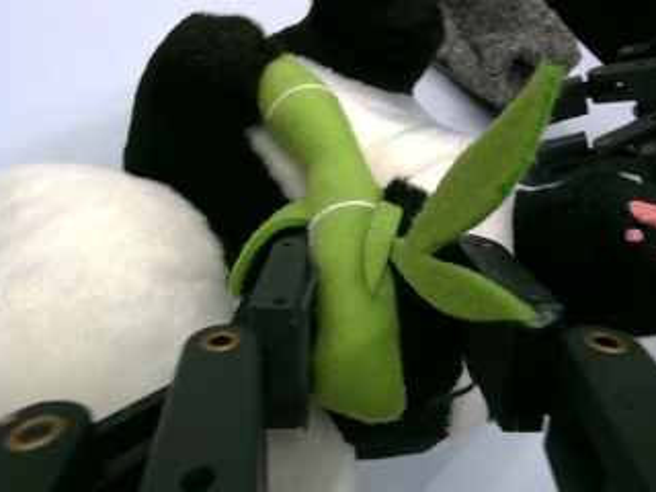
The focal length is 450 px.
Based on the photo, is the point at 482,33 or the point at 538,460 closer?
the point at 538,460

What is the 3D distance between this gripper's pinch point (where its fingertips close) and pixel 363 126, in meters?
0.049

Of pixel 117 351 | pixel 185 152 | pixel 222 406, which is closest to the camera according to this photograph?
pixel 222 406

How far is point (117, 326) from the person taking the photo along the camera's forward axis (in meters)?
0.091

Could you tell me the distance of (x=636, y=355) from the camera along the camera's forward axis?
63 mm

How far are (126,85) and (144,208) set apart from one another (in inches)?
5.99

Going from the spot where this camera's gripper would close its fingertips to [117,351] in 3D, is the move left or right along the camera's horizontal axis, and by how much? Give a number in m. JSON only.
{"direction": "left", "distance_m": 0.056}

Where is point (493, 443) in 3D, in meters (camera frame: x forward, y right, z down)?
(0.204, 0.077, 0.092)

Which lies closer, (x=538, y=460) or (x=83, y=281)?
(x=83, y=281)

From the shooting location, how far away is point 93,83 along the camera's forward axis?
231 millimetres

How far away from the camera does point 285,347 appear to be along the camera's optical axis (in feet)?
0.242

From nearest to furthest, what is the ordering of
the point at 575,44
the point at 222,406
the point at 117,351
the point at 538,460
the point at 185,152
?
the point at 222,406 < the point at 117,351 < the point at 185,152 < the point at 538,460 < the point at 575,44

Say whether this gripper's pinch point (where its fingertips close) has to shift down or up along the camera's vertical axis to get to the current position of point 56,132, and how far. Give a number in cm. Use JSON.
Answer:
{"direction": "up", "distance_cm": 6.0}

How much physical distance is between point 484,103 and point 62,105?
0.266 metres

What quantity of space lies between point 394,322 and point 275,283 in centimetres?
2.4

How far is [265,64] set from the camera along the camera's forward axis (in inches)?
5.11

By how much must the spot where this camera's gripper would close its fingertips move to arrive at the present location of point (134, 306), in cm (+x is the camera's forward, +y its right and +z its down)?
(-1.8, -5.5, 0.6)

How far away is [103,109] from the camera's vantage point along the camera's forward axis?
0.226 meters

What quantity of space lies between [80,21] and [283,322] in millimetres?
256

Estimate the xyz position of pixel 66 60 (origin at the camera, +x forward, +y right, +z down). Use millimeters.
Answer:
(233, -135, -96)

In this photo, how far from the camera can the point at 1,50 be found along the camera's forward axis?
0.224 meters

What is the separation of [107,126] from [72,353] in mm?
167

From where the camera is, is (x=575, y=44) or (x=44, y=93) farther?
(x=575, y=44)

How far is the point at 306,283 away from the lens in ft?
0.274

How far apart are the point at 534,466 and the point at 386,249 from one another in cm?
17.9

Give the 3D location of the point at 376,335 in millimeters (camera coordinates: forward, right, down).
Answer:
(84, 9, 17)

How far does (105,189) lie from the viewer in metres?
0.117
